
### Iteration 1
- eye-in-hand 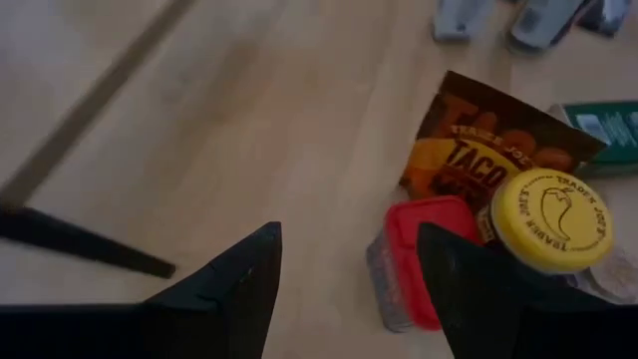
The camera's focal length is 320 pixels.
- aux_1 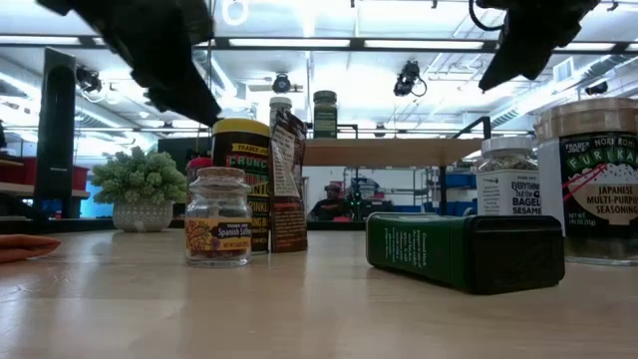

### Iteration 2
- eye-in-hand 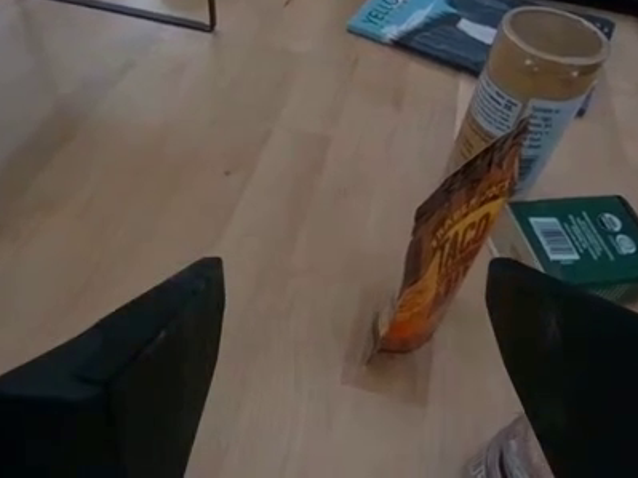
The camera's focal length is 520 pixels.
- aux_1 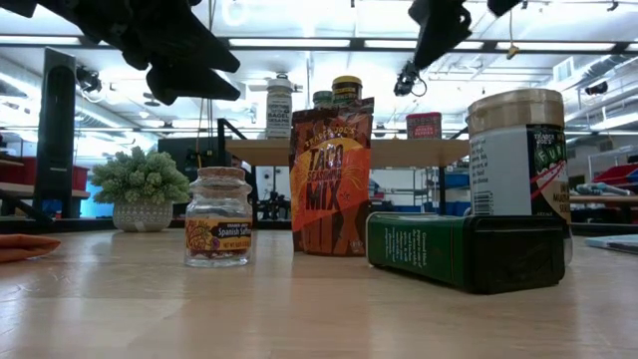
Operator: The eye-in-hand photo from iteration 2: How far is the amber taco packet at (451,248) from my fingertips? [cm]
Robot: 11.5cm
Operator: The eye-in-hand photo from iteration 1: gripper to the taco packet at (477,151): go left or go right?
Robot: right
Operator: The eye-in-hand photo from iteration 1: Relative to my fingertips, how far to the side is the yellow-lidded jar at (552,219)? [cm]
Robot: 9.4cm to the right
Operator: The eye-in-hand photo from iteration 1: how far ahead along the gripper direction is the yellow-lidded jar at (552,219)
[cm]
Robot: 3.4cm
